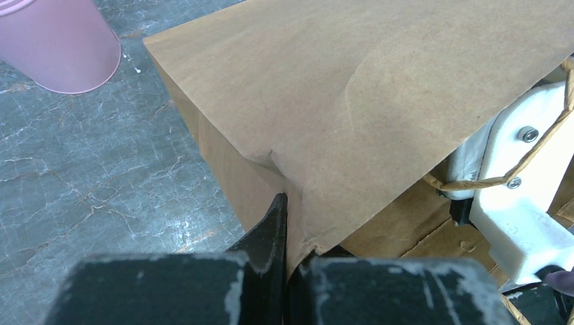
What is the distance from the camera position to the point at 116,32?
1.185 ft

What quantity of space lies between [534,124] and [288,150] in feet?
0.290

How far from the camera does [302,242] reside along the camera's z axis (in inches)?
3.34

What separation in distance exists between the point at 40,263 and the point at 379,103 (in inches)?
14.82

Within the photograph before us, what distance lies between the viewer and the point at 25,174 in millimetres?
316

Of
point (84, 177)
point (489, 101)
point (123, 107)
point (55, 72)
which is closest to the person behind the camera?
point (489, 101)

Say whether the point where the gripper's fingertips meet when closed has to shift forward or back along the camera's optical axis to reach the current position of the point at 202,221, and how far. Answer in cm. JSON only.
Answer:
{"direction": "forward", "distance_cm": 19.4}

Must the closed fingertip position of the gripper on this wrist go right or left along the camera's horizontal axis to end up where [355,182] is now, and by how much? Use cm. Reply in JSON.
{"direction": "right", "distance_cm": 2.3}

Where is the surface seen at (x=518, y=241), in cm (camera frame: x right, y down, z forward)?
(7.9, 2.7, 10.1)

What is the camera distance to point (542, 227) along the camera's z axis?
103 millimetres

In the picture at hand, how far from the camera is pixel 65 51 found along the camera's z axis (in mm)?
276

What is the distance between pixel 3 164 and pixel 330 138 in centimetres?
38.4

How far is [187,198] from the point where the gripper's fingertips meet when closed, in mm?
231

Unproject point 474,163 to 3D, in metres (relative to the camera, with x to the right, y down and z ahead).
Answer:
(0.069, 0.000, 0.109)

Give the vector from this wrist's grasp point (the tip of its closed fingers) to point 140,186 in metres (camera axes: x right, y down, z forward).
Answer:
(-0.173, 0.008, 0.187)

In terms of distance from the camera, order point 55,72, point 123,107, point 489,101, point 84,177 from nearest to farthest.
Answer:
1. point 489,101
2. point 55,72
3. point 84,177
4. point 123,107

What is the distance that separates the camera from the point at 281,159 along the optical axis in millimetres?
114

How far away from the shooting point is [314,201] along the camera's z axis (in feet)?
0.310

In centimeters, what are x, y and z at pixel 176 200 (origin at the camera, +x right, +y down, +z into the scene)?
(-13.5, 4.4, 34.1)

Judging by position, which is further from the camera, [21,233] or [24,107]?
[24,107]

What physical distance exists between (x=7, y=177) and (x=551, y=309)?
2.321 ft

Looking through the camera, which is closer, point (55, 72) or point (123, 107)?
point (55, 72)

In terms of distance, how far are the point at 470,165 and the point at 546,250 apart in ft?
0.118

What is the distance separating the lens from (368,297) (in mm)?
31

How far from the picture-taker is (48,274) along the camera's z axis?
0.304m

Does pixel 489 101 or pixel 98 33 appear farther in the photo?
pixel 98 33

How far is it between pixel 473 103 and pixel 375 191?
0.166ft
